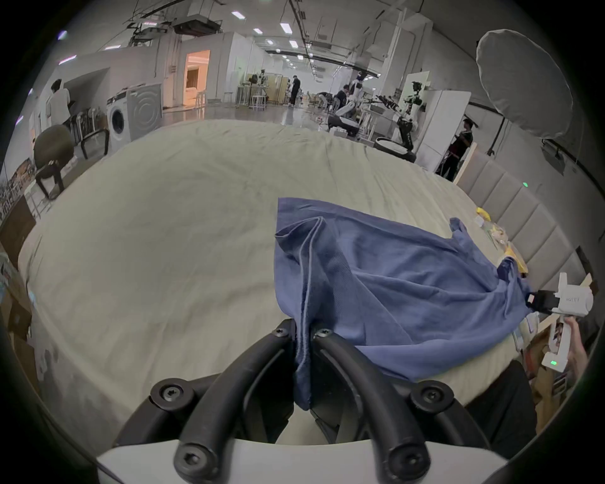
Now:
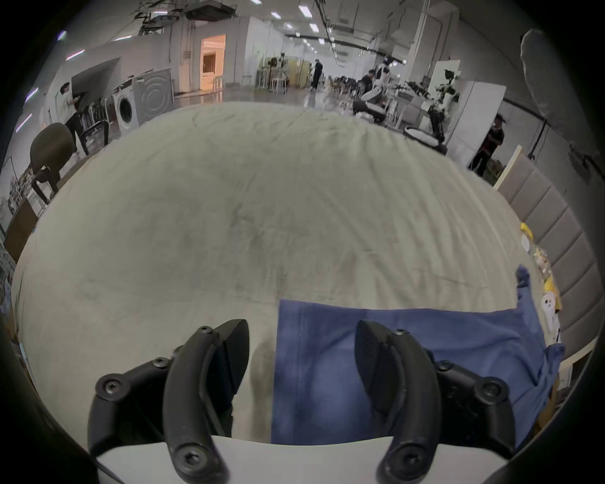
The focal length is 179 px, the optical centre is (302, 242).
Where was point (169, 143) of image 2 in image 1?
[188, 148]
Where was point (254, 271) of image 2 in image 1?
[262, 202]
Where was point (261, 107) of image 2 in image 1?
[250, 125]
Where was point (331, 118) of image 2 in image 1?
[303, 134]
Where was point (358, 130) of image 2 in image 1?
[325, 142]
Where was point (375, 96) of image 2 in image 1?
[349, 110]
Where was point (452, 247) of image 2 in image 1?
[380, 203]
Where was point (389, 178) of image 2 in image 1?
[339, 170]
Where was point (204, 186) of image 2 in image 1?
[227, 171]
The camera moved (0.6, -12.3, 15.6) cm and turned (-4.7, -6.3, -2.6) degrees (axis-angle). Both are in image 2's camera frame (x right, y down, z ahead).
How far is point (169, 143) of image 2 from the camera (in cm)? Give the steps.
In image 1: (188, 148)
Lens distortion: too large to triangulate
Depth by eye: about 29.0 cm
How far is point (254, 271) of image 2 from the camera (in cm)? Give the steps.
In image 1: (262, 202)
Lens distortion: small
Corrected for the turn = (262, 202) rotated by (4.7, 6.3, 2.6) degrees = (284, 186)
Shift in y = 186 - 271 = -85 px
Pixels from centre = 186 - 242 = -56 px
Depth = (focal length * move down - pixels from centre * move ahead) / shift = (179 * (-12.3) - (-56) * 15.6) / (-85) = (-2201.7 - (-873.6)) / (-85) = -1328.1 / (-85) = 15.6 cm
